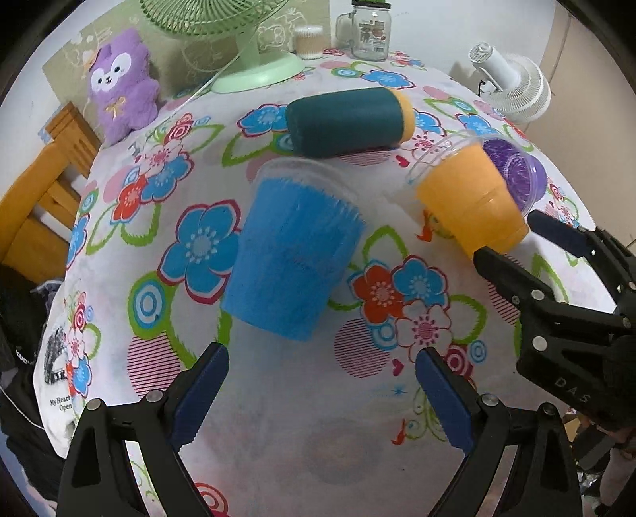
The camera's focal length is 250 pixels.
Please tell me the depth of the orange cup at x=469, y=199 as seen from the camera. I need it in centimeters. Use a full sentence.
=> The camera is separated from the orange cup at x=469, y=199 by 12.8 centimeters.
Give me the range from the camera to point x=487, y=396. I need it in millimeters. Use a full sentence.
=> From where the picture was taken, point x=487, y=396 is about 66 millimeters away.
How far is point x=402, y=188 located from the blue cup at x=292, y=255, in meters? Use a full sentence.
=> In the real scene, point x=402, y=188 and the blue cup at x=292, y=255 are separated by 0.136 meters, point to point.
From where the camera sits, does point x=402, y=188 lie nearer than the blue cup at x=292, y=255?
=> No
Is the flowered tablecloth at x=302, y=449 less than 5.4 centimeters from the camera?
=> No
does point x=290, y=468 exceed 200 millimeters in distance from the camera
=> No
